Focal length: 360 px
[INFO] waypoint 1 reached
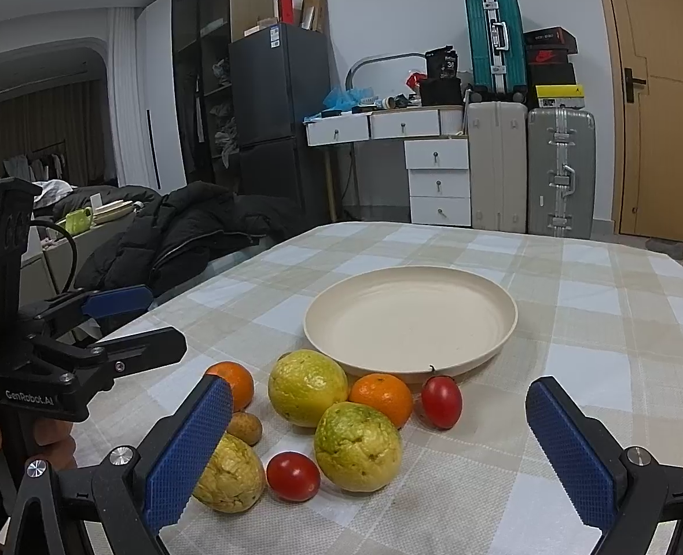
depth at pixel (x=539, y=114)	1.67 meters
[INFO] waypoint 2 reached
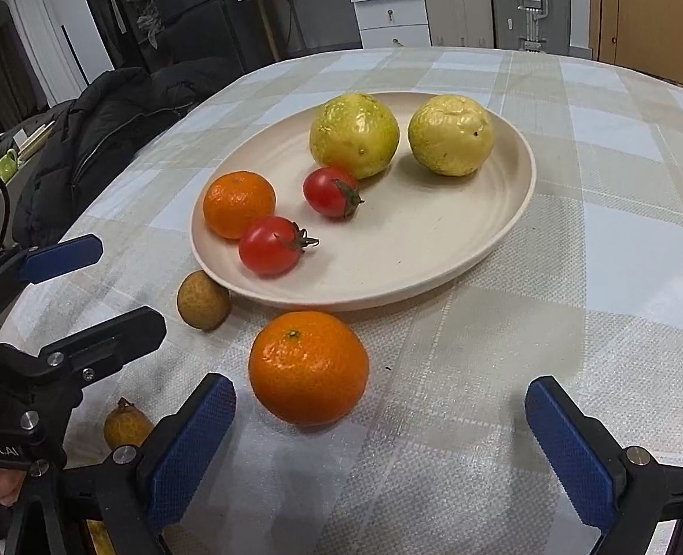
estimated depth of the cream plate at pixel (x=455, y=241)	0.18 meters
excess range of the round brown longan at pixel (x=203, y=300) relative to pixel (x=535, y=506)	0.08 meters
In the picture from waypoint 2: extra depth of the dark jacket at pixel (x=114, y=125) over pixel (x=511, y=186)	0.45 meters
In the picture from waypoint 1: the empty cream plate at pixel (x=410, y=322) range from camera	0.37 meters
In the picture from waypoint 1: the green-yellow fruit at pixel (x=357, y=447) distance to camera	0.18 meters
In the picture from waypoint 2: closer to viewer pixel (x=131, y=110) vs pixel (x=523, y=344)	pixel (x=523, y=344)
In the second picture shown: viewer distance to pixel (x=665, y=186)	0.17 meters
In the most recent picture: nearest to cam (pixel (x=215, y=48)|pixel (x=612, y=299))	pixel (x=612, y=299)
